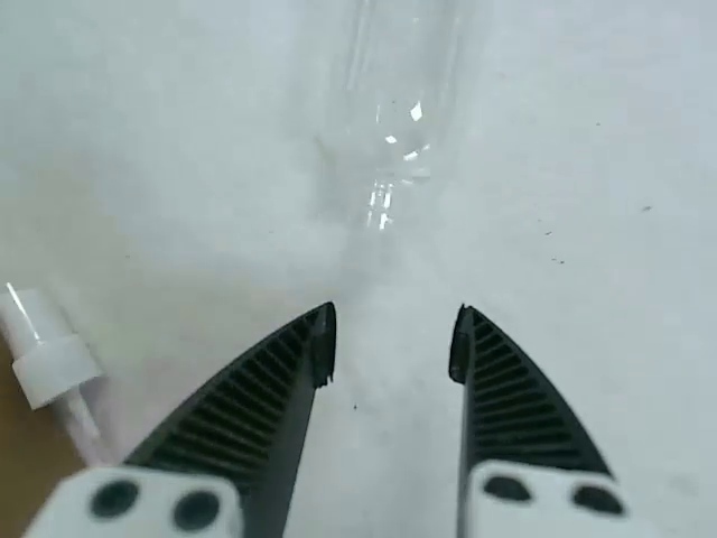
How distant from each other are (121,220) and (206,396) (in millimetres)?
102

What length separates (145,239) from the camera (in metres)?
0.17

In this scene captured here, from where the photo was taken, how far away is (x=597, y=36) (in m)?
0.16

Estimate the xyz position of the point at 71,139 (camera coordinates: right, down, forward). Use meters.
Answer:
(-0.101, -0.044, 0.172)

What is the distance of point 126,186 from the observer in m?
0.17

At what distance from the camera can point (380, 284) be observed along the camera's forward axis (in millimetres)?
171

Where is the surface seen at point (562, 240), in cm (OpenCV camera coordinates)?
(6.4, -1.0, 16.6)

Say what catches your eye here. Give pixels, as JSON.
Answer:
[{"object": "bare clear bottle", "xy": [398, 90]}]

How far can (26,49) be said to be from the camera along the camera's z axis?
17.1 centimetres

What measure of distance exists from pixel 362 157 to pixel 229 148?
45 millimetres

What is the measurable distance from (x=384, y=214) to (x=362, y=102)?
3.7 cm

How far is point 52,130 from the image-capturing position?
0.566 feet

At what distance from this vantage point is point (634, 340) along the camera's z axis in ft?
0.55

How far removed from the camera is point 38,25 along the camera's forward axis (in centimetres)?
17.0

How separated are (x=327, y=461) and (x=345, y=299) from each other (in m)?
0.06
